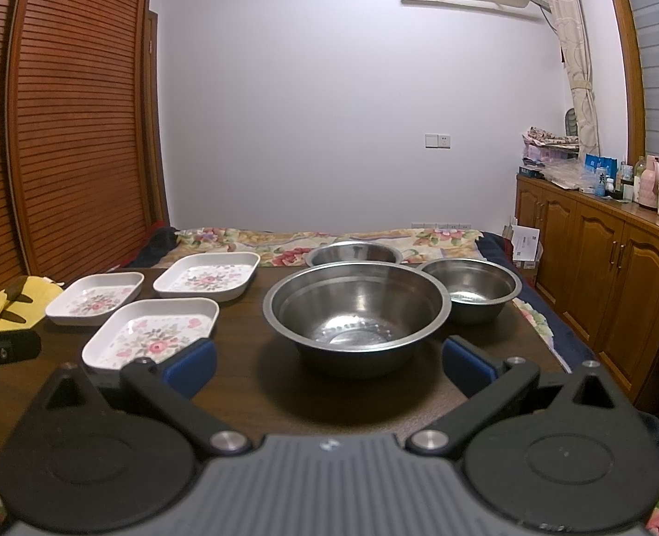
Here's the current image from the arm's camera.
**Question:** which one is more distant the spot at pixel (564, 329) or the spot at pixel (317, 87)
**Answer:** The spot at pixel (317, 87).

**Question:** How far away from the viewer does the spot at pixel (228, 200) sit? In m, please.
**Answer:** 2.260 m.

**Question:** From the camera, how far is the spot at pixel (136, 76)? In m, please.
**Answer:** 1.076 m.

